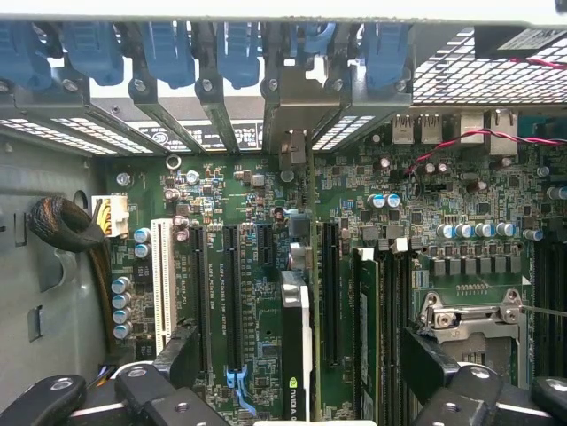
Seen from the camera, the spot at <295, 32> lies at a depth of 9.9 cm.
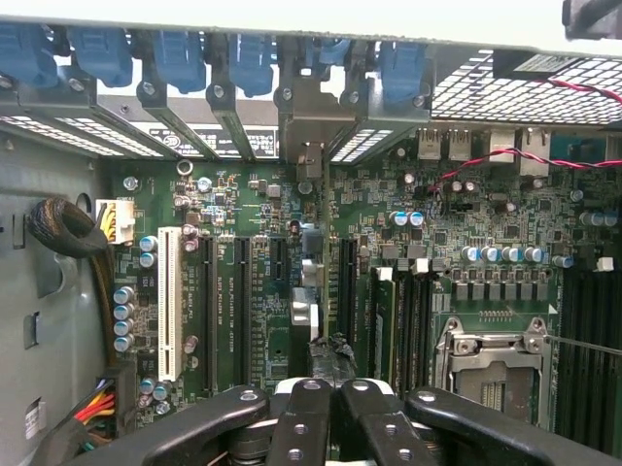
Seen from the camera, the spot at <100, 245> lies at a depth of 17.5 cm.
